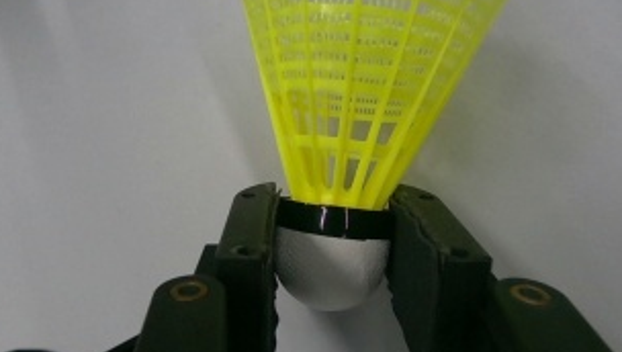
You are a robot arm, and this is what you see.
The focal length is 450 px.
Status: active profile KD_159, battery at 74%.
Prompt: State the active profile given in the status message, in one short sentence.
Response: The active profile is KD_159.

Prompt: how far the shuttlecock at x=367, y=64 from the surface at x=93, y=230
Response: They're about 10.9 cm apart.

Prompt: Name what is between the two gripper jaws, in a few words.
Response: A yellow shuttlecock

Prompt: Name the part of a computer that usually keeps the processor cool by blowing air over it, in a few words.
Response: The cooling fan

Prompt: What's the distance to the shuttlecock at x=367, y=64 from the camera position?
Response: 7.0 cm or so.

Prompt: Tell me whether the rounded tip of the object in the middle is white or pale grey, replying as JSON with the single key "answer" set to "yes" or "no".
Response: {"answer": "yes"}

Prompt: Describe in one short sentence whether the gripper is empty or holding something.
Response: The gripper is holding something between its jaws.

